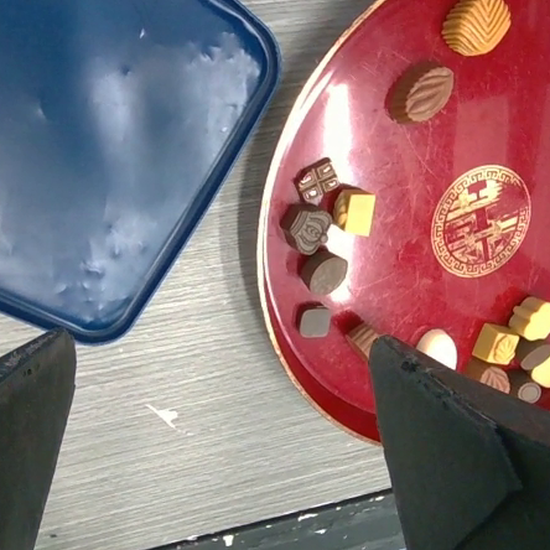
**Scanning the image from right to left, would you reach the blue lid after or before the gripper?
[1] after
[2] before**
1

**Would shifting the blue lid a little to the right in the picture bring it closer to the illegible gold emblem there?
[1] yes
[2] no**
1

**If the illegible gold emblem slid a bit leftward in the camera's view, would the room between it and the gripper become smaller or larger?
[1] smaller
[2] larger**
1

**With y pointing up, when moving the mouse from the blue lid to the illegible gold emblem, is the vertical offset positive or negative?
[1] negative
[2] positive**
1

